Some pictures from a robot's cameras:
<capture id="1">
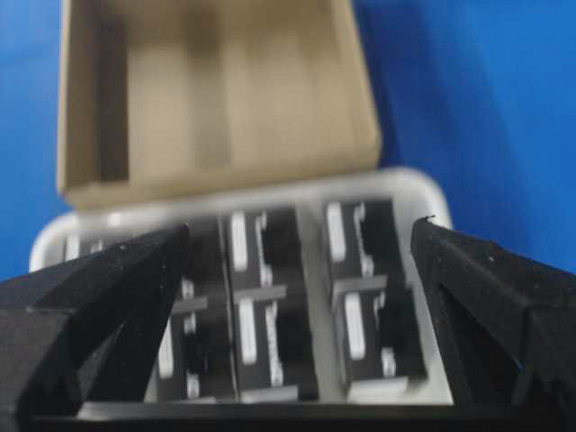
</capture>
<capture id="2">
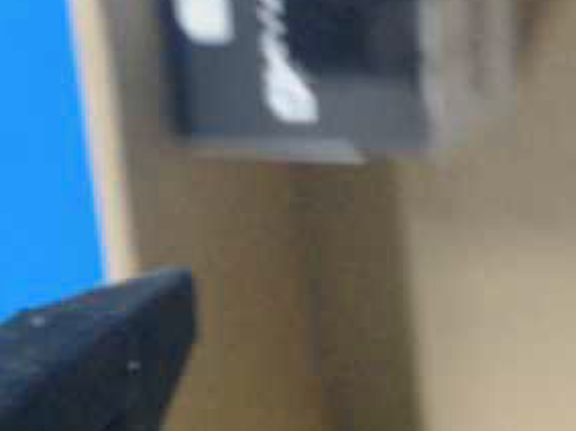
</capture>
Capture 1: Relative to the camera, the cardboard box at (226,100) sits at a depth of 494 millimeters.
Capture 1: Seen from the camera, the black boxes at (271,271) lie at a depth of 371 millimeters.
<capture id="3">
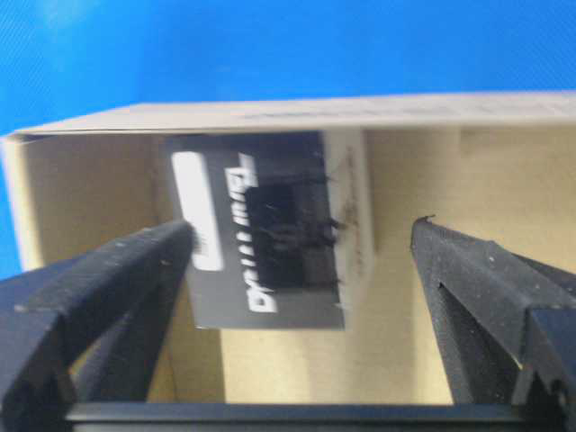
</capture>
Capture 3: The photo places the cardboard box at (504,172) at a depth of 191 millimeters.
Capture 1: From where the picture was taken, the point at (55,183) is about 472 millimeters away.
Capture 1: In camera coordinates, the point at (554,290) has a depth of 96 millimeters.
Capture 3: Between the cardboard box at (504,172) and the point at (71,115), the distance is 159 millimeters.
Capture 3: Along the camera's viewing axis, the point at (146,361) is 131 millimeters out.
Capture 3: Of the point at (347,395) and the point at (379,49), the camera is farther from the point at (347,395).
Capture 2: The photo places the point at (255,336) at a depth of 270 millimeters.
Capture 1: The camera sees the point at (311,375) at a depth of 342 millimeters.
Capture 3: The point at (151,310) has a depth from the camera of 134 millimeters.
